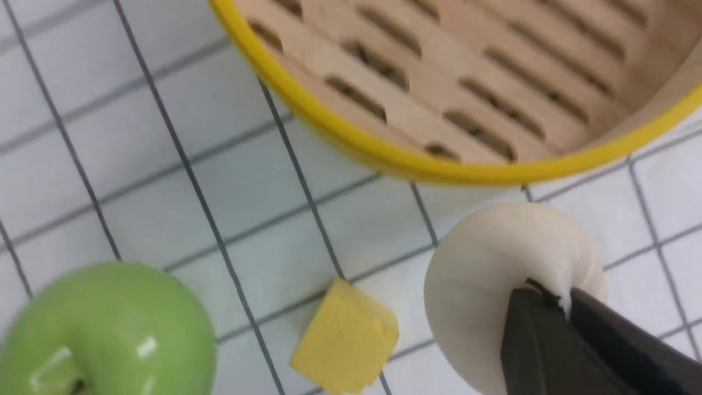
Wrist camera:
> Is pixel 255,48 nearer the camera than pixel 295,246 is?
Yes.
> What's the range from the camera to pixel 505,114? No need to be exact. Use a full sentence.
As far as I can tell, pixel 505,114 is 211 mm from the camera.
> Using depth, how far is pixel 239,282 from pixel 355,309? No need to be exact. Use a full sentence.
distance from pixel 239,282 to pixel 355,309 is roughly 67 mm
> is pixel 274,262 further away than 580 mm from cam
No.
